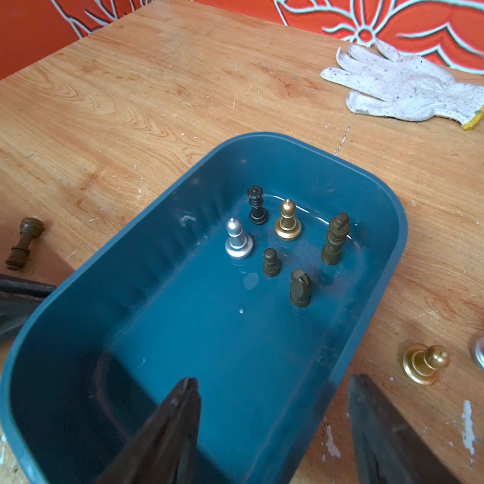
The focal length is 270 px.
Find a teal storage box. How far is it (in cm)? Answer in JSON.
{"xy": [187, 330], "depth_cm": 21.6}
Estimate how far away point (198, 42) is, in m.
0.49
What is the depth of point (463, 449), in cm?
17.1
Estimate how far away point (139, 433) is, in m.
0.07
